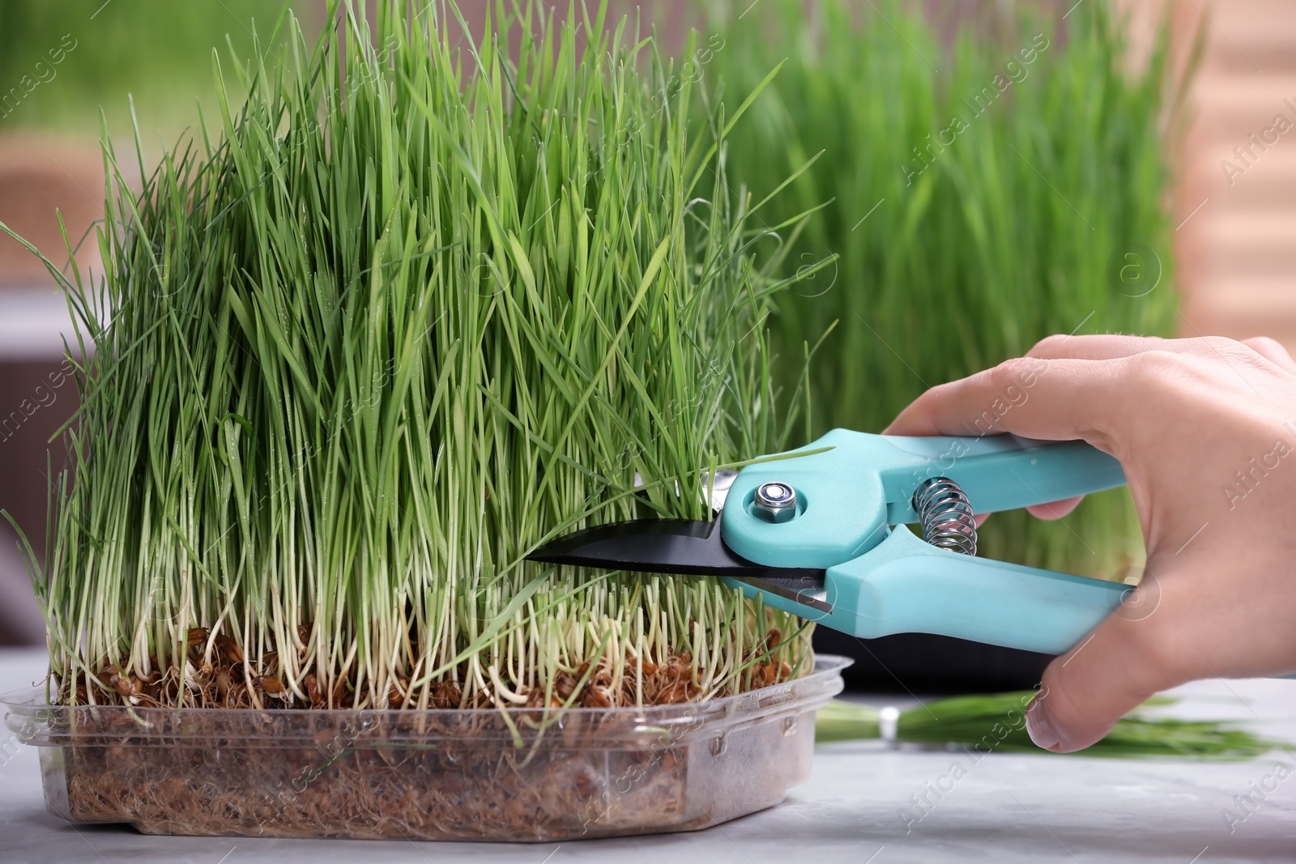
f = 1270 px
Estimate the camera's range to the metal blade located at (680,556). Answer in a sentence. In this image, the depth of the metal blade located at (680,556) is roughly 36.0 cm.
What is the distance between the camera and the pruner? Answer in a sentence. The depth at the pruner is 37.2 cm.
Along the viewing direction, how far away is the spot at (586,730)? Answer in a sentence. Along the camera's viewing axis, the spot at (586,730) is 35.0 cm out.
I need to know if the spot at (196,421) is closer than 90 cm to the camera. yes
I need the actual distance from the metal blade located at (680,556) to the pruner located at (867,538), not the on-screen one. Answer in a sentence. Going straight from the metal blade located at (680,556) to the pruner located at (867,538) covers 5.7 cm.
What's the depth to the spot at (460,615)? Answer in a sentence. From the lens, the spot at (460,615) is about 36.7 cm away.
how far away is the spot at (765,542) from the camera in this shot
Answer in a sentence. The depth of the spot at (765,542) is 36.1 cm.
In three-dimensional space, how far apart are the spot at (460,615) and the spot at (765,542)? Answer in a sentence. The distance from the spot at (460,615) to the spot at (765,542) is 9.0 cm.
